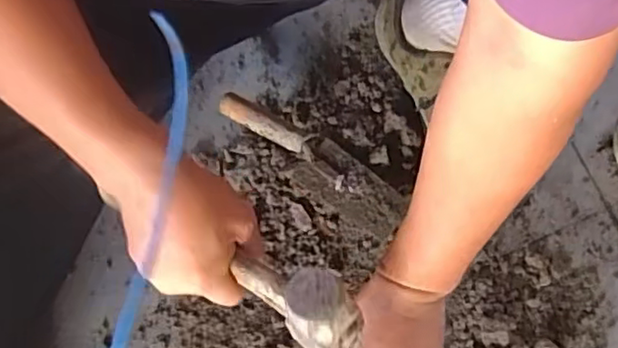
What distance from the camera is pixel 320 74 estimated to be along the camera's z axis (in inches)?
27.94

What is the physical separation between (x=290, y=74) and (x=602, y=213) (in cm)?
38.2

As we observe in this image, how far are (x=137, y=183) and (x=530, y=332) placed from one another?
1.431ft

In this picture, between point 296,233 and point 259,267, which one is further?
point 296,233

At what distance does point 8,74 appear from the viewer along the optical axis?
39.4cm

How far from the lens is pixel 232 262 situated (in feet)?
1.49

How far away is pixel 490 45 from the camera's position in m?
0.35

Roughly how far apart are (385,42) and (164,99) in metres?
0.25

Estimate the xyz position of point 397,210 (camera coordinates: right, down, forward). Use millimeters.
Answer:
(93, 38, 645)

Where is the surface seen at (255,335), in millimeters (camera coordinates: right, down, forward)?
(-55, 168, 649)

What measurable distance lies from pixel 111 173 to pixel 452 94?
23.9cm

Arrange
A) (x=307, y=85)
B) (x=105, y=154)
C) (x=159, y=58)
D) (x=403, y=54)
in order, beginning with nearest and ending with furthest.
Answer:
(x=105, y=154), (x=159, y=58), (x=403, y=54), (x=307, y=85)

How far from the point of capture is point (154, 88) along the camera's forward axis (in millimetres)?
555

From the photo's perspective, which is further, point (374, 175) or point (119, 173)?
point (374, 175)

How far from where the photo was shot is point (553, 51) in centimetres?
32.5

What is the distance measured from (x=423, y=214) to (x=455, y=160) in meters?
0.06

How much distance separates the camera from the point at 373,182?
654mm

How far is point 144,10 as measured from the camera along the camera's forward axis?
0.55 meters

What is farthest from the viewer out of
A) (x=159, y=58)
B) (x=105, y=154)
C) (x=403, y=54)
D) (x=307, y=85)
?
(x=307, y=85)

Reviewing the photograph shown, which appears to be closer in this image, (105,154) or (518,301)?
(105,154)

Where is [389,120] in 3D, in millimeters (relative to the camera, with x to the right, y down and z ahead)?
(90, -60, 684)

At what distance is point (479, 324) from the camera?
640 mm

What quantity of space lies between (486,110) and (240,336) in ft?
1.28
